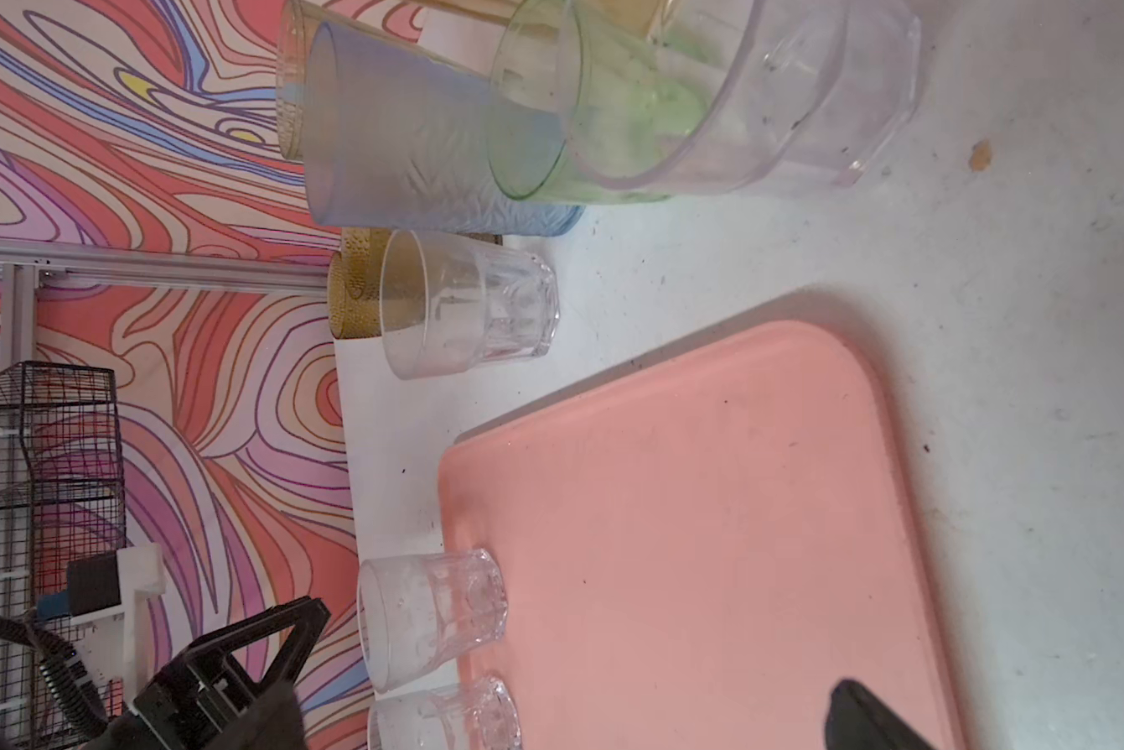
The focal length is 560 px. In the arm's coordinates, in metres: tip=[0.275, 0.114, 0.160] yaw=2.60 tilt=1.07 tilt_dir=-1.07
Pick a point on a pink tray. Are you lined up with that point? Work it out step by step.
Pink tray: at (691, 513)
Where the gripper would land if it went straight down: (946, 563)
Error right in the picture ≈ -0.104 m
Error up in the picture ≈ -0.004 m
Picture right, in the arm's axes = (cos(yaw), sin(yaw)) = (cos(2.60), sin(2.60)) = (-0.857, 0.516)
Picture up, in the arm's axes = (-sin(yaw), cos(yaw)) = (-0.516, -0.857)
Move = error right × picture right + error up × picture up = -0.104 × (-0.857, 0.516) + (-0.004) × (-0.516, -0.857) = (0.091, -0.050) m
New position = tip + move = (0.275, 0.114) + (0.091, -0.050) = (0.366, 0.064) m
Distance to move = √(0.091² + (-0.050)²) = 0.104 m
Lined up (within 0.02 m)? 0.104 ≥ 0.02, so no
